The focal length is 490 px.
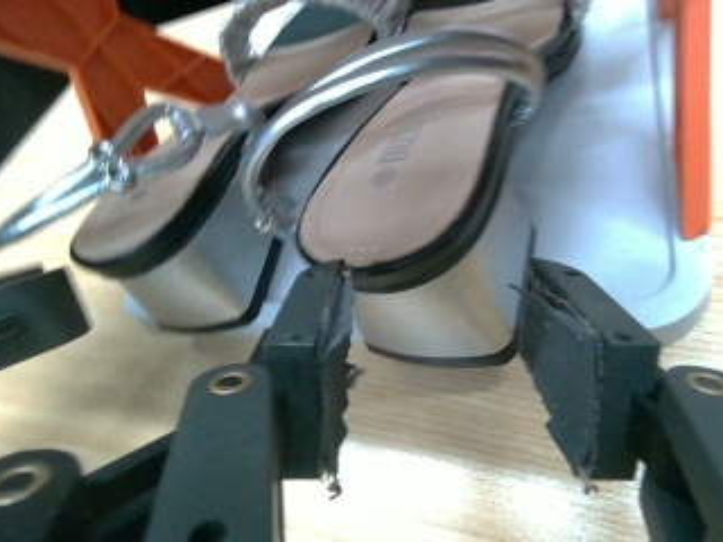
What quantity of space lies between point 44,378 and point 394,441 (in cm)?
19.5

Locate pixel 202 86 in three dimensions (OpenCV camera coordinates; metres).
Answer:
(-0.089, -0.103, 0.281)

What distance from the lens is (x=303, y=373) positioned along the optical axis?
0.07 meters

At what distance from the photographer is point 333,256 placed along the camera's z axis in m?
0.11

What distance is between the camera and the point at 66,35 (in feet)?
0.71

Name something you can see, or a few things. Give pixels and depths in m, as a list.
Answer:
- sandal [425, 190]: 0.129 m

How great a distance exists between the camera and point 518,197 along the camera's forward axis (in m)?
0.17

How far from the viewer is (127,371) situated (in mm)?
229

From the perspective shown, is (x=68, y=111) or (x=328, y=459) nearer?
(x=328, y=459)

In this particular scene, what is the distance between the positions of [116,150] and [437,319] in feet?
0.34

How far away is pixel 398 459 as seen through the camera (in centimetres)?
15.2

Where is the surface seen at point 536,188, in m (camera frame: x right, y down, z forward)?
(0.063, -0.030, 0.173)

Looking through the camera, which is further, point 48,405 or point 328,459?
point 48,405

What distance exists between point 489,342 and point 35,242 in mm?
332

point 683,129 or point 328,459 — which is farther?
point 683,129

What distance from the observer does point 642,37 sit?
0.19m

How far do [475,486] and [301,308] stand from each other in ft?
0.29

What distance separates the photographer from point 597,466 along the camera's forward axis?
7.3cm
